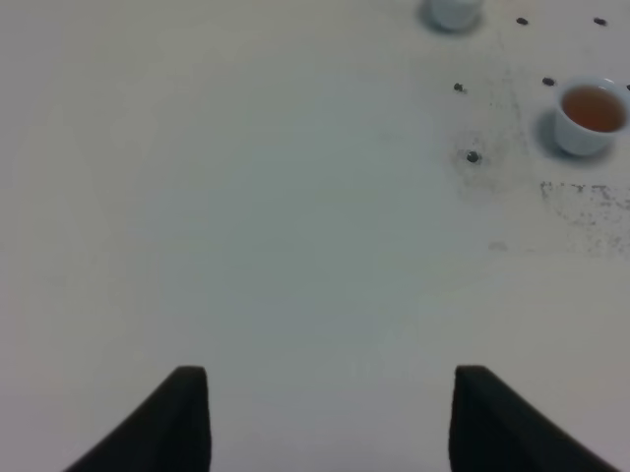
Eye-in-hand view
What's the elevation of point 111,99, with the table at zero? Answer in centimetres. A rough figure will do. around 0 cm
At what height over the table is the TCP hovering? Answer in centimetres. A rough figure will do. around 22 cm
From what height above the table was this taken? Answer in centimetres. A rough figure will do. around 34 cm
